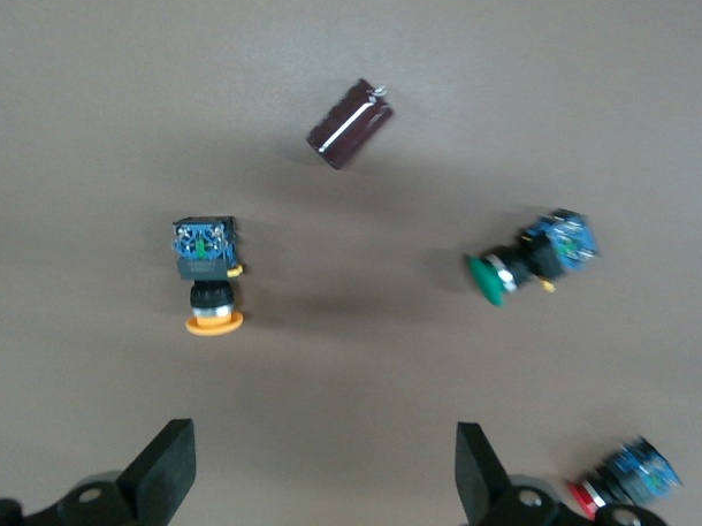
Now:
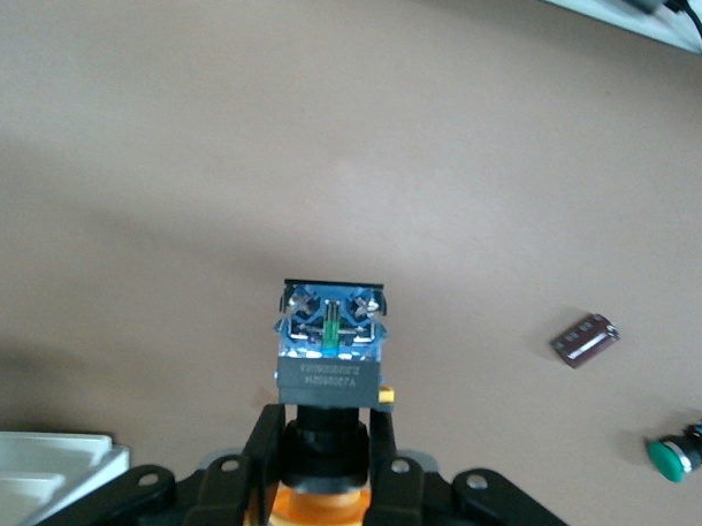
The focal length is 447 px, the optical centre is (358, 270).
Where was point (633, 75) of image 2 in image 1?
out of view
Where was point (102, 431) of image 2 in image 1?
out of view
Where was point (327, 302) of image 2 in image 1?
moved
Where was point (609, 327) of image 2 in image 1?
[371, 94]
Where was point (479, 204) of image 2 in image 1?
out of view
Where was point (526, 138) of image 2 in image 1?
out of view
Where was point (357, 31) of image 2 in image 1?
out of view
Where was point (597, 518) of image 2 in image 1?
[419, 366]
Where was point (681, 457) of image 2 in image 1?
[501, 271]
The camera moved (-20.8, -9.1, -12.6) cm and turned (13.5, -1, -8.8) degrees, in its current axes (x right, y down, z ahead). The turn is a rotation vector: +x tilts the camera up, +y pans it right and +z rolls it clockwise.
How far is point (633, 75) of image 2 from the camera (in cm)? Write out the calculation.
In image 1: out of view, so can't triangulate
Depth ≈ 41.2 cm
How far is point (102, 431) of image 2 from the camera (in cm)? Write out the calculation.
In image 1: out of view, so can't triangulate
Depth ≈ 46.3 cm
